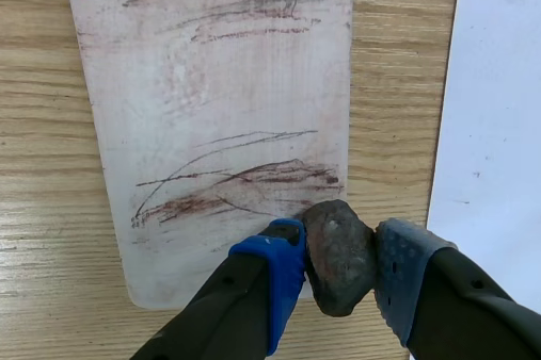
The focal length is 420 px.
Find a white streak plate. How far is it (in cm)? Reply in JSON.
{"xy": [215, 113], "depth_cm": 9.5}
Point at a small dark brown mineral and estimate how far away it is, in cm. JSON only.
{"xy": [336, 255], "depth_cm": 11.7}
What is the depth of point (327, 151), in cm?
10.3
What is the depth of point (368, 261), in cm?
12.0
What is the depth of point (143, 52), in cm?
8.8
